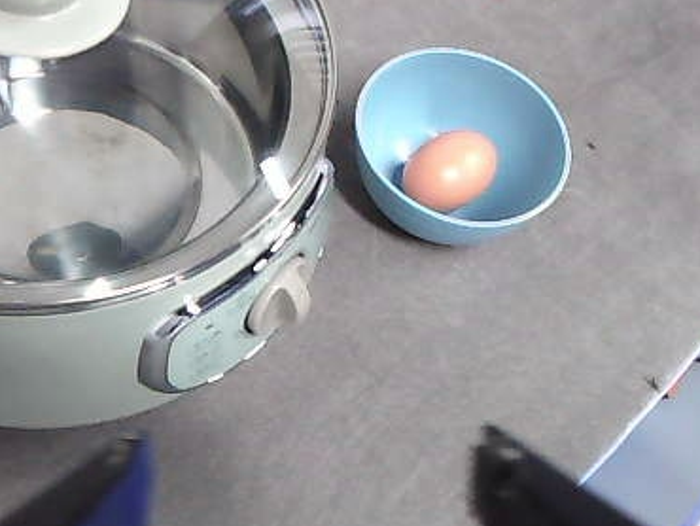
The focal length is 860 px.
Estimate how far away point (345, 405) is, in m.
0.437
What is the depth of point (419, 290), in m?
0.474
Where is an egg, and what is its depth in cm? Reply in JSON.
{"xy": [453, 169], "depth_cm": 47.0}
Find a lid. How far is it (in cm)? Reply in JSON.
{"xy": [69, 125], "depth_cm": 44.9}
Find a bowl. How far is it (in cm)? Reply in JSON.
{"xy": [426, 93], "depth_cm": 49.7}
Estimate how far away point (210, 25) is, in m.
0.426
